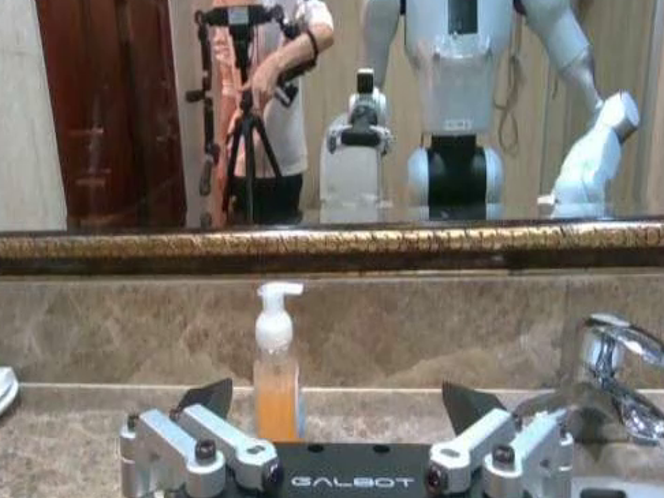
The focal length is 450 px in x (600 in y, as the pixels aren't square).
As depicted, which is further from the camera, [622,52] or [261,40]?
[622,52]

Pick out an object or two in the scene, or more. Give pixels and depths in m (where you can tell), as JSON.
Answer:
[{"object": "chrome faucet", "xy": [611, 379], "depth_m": 0.477}, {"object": "mirror", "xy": [78, 66]}, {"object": "soap bottle", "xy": [278, 371], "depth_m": 0.481}]

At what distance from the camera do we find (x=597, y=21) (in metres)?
2.479

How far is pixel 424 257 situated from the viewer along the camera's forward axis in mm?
567

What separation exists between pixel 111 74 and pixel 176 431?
200.3 cm

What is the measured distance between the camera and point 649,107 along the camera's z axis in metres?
2.100

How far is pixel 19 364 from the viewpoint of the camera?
62.8 cm

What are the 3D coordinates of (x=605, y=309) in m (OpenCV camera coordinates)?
(0.339, 0.056, 0.561)

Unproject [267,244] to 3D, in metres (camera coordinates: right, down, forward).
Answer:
(-0.085, -0.004, 0.572)

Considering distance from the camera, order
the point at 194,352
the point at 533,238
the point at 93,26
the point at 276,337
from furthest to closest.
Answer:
the point at 93,26 → the point at 194,352 → the point at 533,238 → the point at 276,337

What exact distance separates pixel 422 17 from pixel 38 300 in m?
0.994

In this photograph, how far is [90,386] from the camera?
0.625 meters

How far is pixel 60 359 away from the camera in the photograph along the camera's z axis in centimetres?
62.2

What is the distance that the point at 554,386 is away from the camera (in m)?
0.583

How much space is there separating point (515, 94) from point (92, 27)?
2.309 meters

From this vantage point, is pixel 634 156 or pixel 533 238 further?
pixel 634 156

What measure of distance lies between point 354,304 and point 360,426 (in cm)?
11.5

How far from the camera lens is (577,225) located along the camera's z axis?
545 mm
